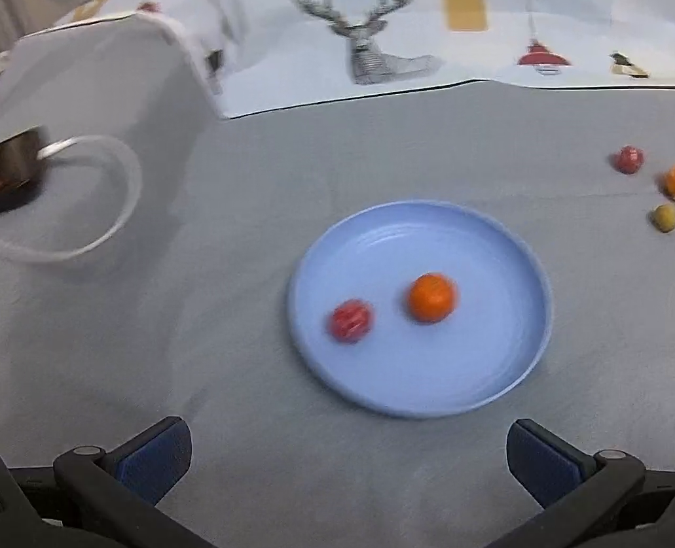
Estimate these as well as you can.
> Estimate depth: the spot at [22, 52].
about 425 millimeters
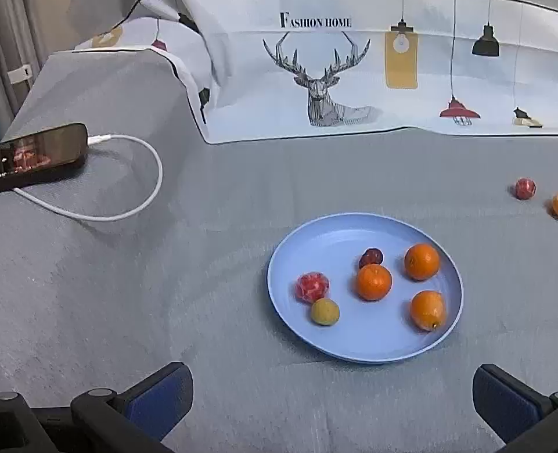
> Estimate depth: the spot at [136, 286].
about 377 millimeters
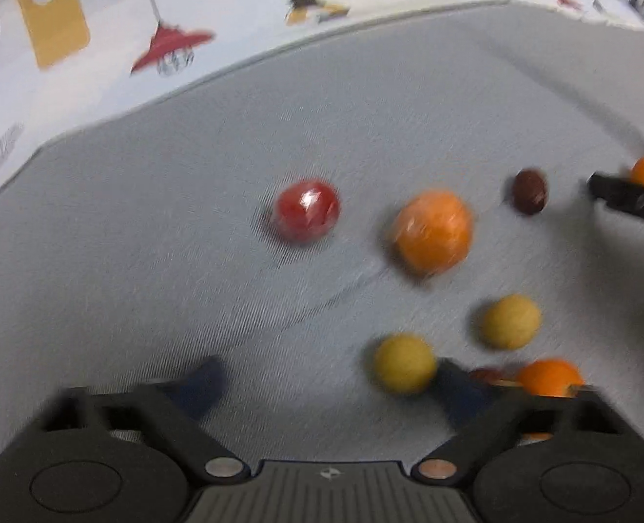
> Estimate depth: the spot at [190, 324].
about 157 millimeters
